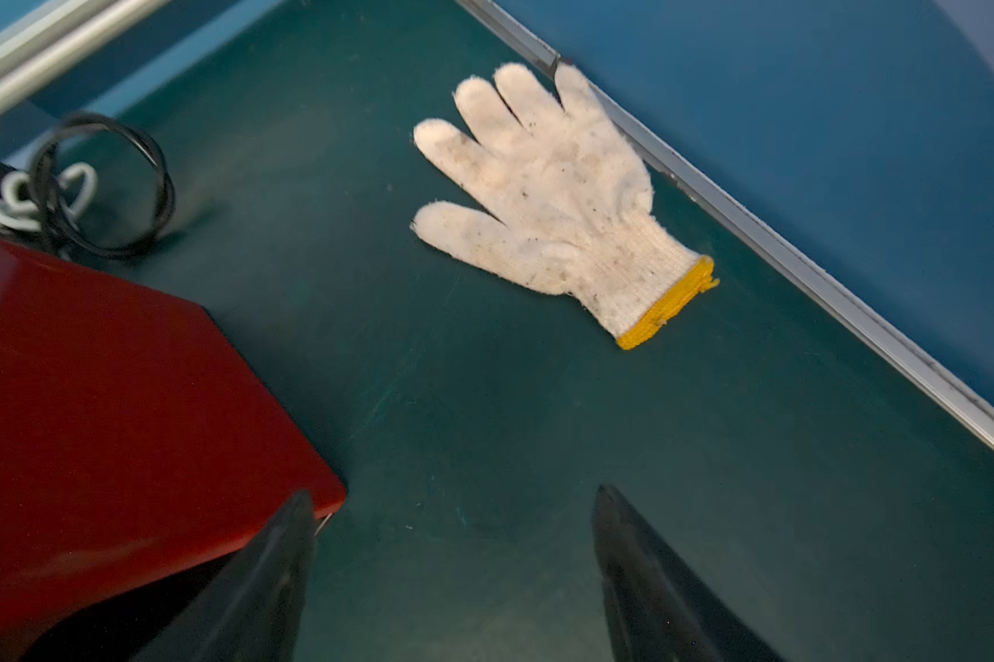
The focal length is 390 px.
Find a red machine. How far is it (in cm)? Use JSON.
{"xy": [72, 402], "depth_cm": 14.0}
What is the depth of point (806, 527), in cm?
17.6
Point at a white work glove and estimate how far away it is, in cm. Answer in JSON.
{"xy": [550, 193], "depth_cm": 27.0}
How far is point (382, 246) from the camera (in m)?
0.279
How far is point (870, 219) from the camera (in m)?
0.201
